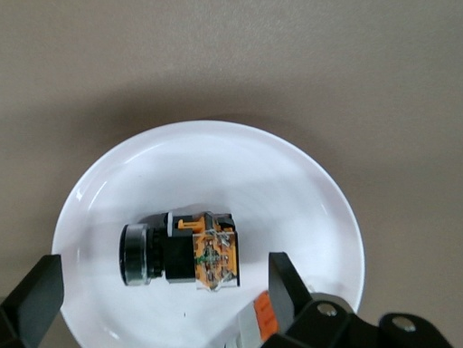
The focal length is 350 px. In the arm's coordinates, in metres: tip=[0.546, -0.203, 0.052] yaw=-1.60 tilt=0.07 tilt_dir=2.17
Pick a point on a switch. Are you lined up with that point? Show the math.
Switch: pixel (179, 249)
Going straight down, the gripper lands at: (172, 225)
Offset right in the image ≈ 0.004 m
Offset up in the image ≈ -0.011 m
Image right, in the arm's axes = (cos(yaw), sin(yaw)) = (cos(-1.60), sin(-1.60)) = (-0.029, -1.000)
Image up, in the arm's axes = (-sin(yaw), cos(yaw)) = (1.000, -0.029)
Move = offset right × image right + offset up × image up = 0.004 × (-0.029, -1.000) + (-0.011) × (1.000, -0.029) = (-0.011, -0.004) m
New position = tip + move = (0.546, -0.203) + (-0.011, -0.004) = (0.535, -0.207) m
Length of the move = √((-0.011)² + (-0.004)²) = 0.012 m
Lined up (within 0.02 m)? 0.012 < 0.02, so yes
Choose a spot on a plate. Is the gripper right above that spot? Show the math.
Plate: pixel (259, 176)
Going straight down, the gripper lands at: (172, 225)
Offset right in the image ≈ 0.051 m
Offset up in the image ≈ 0.025 m
Image right, in the arm's axes = (cos(yaw), sin(yaw)) = (cos(-1.60), sin(-1.60)) = (-0.029, -1.000)
Image up, in the arm's axes = (-sin(yaw), cos(yaw)) = (1.000, -0.029)
Move = offset right × image right + offset up × image up = 0.051 × (-0.029, -1.000) + 0.025 × (1.000, -0.029) = (0.024, -0.052) m
New position = tip + move = (0.546, -0.203) + (0.024, -0.052) = (0.570, -0.255) m
Length of the move = √(0.024² + (-0.052)²) = 0.057 m
Lined up (within 0.02 m)? 0.057 ≥ 0.02, so no
